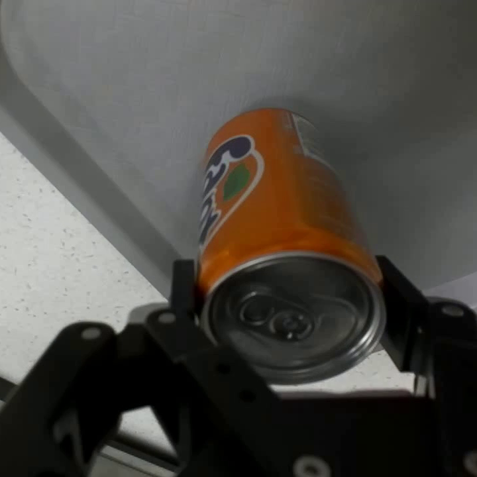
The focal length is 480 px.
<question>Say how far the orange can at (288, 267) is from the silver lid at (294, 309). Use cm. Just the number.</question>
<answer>1.6</answer>
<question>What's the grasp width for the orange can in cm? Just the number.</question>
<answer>5.1</answer>
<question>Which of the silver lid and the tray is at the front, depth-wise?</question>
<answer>silver lid</answer>
